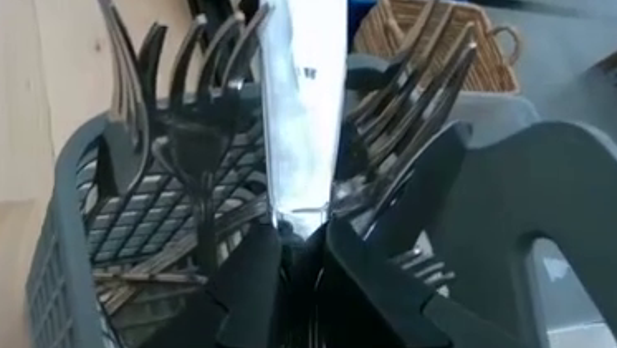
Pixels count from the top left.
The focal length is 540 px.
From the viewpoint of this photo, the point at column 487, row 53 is 176.1 centimetres away.
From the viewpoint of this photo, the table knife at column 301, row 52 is 11.2 centimetres away.
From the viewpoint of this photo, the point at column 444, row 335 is 6.6 centimetres away.
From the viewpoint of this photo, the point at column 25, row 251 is 23.0 centimetres away.
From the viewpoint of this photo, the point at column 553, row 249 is 13.4 centimetres away.
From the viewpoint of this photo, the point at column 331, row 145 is 10.9 centimetres away.
